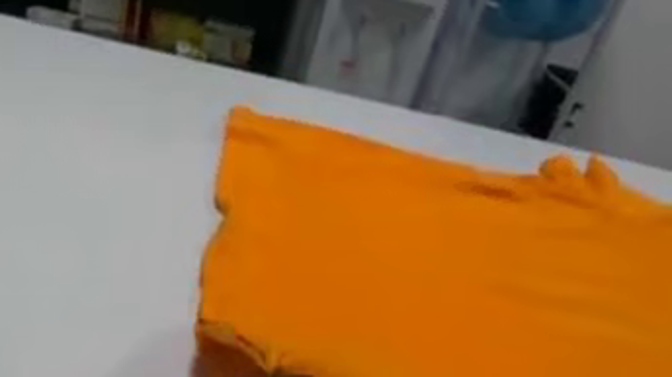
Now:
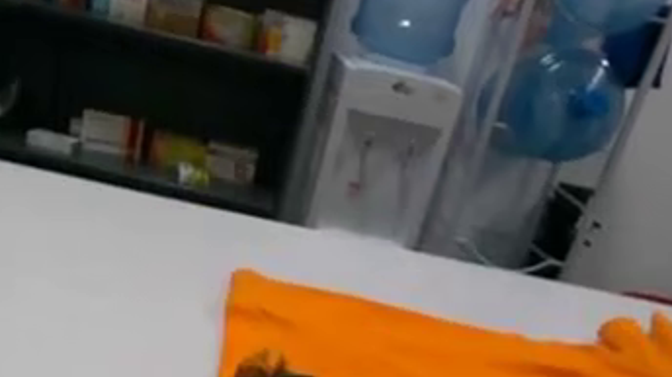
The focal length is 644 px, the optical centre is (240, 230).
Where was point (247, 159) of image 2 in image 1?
[243, 37]
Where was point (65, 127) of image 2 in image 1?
[64, 5]
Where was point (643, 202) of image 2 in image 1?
[628, 85]
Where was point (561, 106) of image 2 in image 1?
out of view
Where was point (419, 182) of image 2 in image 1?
[409, 61]
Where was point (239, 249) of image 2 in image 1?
[237, 95]
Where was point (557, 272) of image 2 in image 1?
hidden
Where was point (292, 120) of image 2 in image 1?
out of view
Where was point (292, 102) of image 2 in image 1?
out of view
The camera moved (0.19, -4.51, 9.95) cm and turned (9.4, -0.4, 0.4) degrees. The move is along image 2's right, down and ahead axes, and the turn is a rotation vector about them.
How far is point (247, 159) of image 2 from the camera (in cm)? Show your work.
Match in image 1: (243, 37)
Lens distortion: small
Corrected for the turn = (243, 37) rotated by (-9.4, 0.4, -0.4) degrees = (246, 148)
Parallax in y = 148 - 159 = -11 px
Pixels from centre = 148 - 230 = -82 px
Depth = (focal length × move down - pixels from centre × move ahead) / parallax = (644 × (-4.51) - (-82) × 9.95) / (-11) = (-2904.44 - (-815.9)) / (-11) = -2088.54 / (-11) = 189.9 cm
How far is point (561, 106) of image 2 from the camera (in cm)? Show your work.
Match in image 1: out of view, so can't triangulate
Depth ≈ 148.6 cm
